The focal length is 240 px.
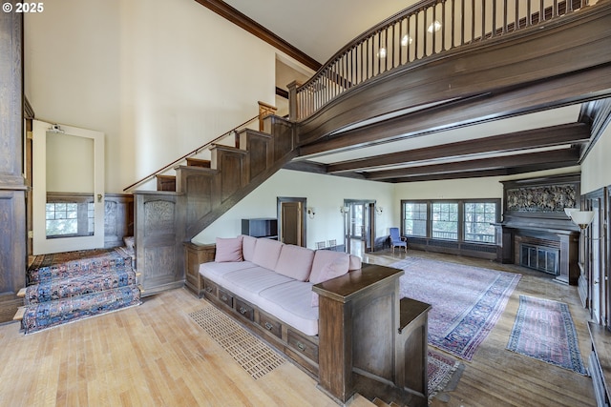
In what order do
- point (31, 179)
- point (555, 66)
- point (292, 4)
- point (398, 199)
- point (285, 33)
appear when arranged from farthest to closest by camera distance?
1. point (398, 199)
2. point (285, 33)
3. point (292, 4)
4. point (31, 179)
5. point (555, 66)

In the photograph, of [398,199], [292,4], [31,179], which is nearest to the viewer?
[31,179]

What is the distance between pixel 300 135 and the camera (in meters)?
4.88

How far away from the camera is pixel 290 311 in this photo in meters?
2.16

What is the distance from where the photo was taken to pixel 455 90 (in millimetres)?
2566

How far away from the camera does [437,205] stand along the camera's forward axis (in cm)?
890

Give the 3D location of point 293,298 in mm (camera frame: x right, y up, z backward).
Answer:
(-118, -945, -2359)

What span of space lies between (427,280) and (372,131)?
393 cm

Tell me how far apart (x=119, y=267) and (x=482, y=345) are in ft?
17.0

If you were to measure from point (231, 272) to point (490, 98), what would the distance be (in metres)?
3.75

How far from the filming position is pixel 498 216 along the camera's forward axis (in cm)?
748

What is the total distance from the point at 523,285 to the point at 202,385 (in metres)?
6.59

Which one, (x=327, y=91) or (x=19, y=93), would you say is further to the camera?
(x=327, y=91)

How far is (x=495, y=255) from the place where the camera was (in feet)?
24.6

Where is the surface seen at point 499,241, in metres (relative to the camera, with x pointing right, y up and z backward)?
(5.98, -1.17, -7.34)

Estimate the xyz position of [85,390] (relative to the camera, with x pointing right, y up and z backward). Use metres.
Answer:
(-1.66, -1.41, -1.79)

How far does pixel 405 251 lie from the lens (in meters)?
8.94

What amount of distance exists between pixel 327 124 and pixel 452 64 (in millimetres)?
1934

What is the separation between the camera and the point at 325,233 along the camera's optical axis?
7.30m

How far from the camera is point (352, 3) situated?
18.2 feet

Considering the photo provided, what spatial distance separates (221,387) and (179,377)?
1.25 ft

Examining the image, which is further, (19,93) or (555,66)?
(19,93)

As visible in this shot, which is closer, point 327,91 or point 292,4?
point 327,91
